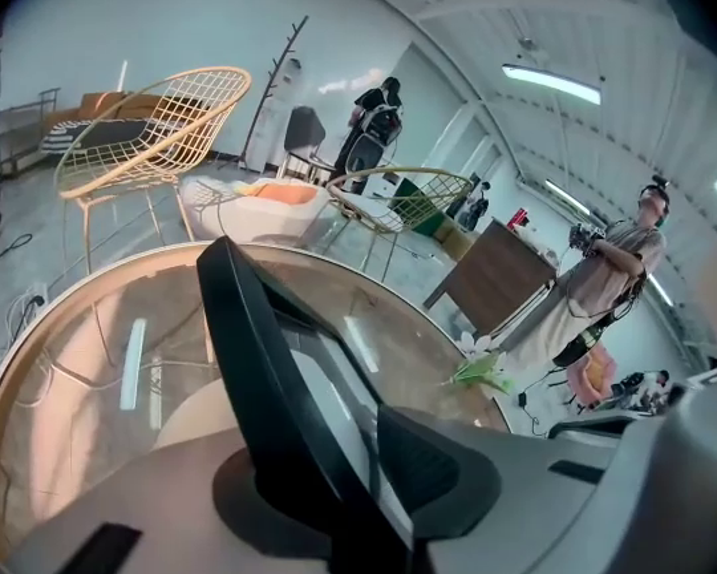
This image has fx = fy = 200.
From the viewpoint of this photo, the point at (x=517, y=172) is 381.0cm away.
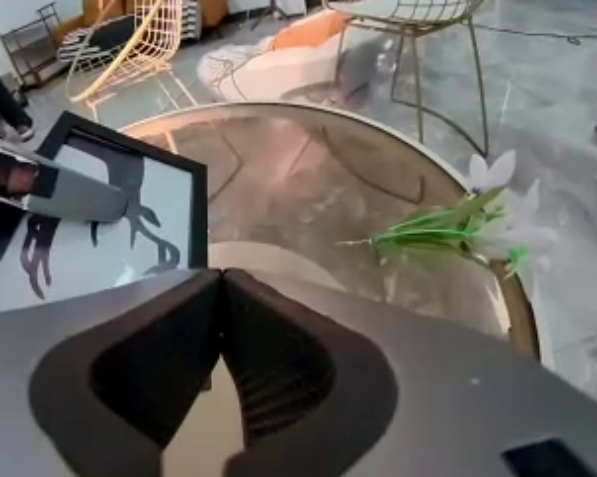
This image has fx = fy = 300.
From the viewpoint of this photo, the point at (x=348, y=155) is 37.2cm away.
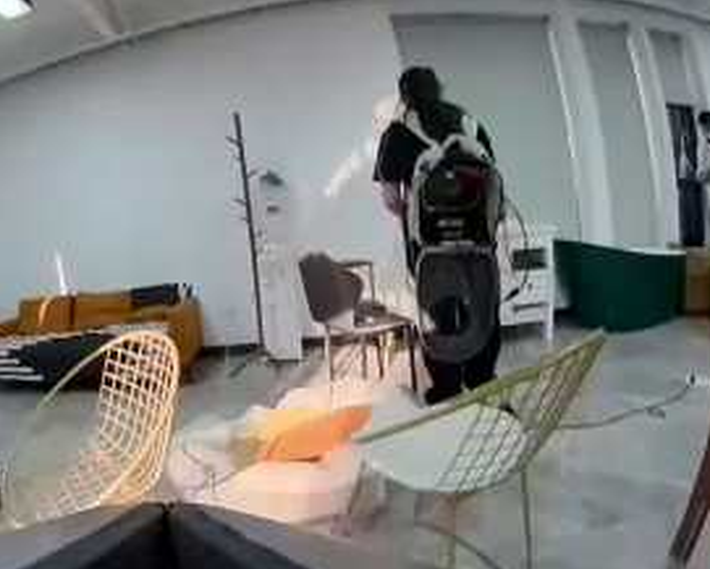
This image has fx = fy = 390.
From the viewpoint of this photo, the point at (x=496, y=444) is 87.2cm away.
